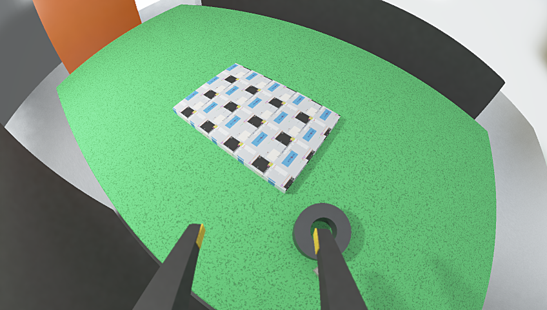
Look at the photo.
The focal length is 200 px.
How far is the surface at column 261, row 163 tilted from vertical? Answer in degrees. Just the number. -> 90
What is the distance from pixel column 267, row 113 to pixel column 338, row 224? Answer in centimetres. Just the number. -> 19.3
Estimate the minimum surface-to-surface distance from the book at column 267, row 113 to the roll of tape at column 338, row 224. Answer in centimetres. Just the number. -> 3.4
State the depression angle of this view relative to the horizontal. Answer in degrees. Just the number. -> 59
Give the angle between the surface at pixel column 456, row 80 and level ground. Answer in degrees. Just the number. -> 90
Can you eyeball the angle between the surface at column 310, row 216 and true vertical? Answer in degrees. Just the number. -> 90
